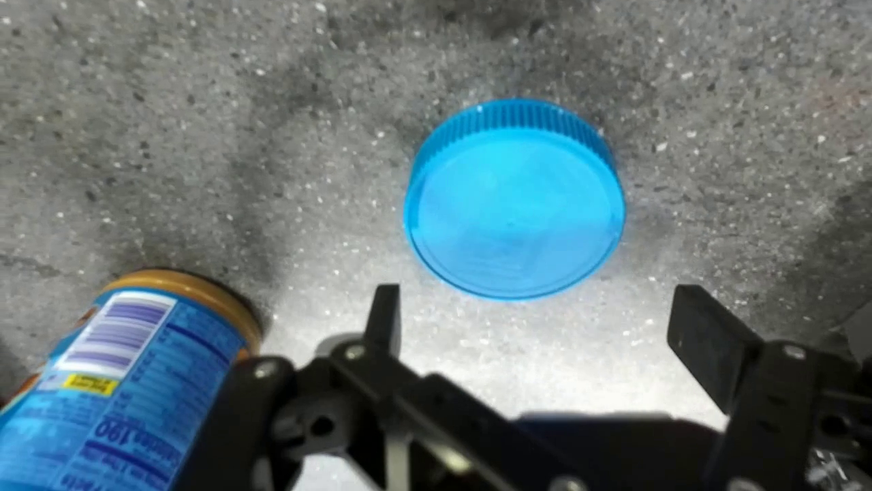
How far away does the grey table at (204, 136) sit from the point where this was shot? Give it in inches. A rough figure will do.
Approx. 7 inches.

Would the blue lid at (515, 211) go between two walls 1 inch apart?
No.

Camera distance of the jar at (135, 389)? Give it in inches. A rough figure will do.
Approx. 7 inches.

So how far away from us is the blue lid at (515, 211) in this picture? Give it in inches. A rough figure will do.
Approx. 6 inches.

